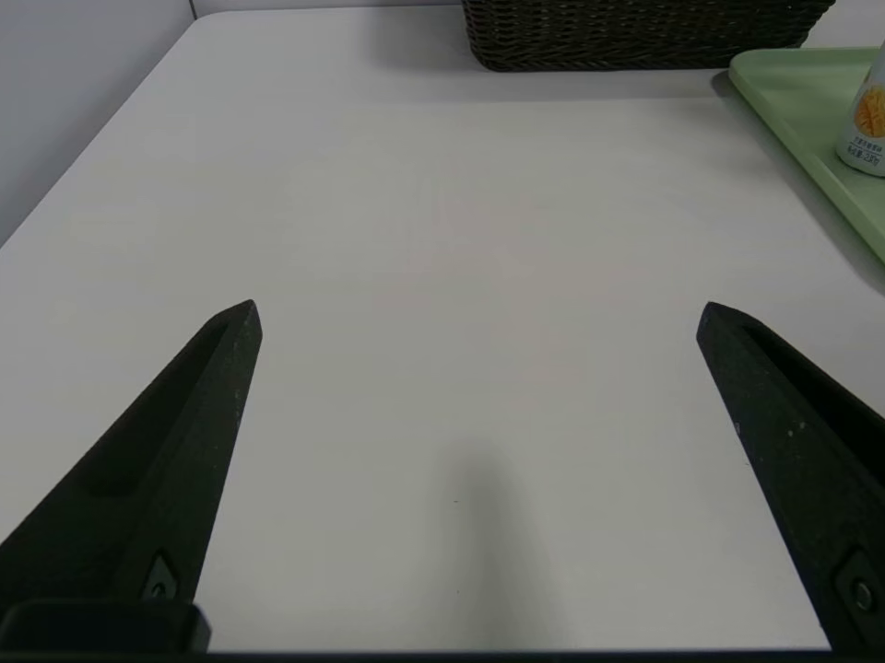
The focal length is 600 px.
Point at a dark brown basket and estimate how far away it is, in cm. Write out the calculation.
Pixel: (531, 35)
Opposite edges: (468, 35), (806, 35)
Size in the image = 806 − 468 = 338 px
Physical size ≈ 23.7 cm
Depth = focal length × physical size ÷ size in the image = 600 × 23.7 ÷ 338 = 42.1 cm
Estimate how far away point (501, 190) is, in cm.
32.2
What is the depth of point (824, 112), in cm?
37.2
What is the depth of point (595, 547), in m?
0.178
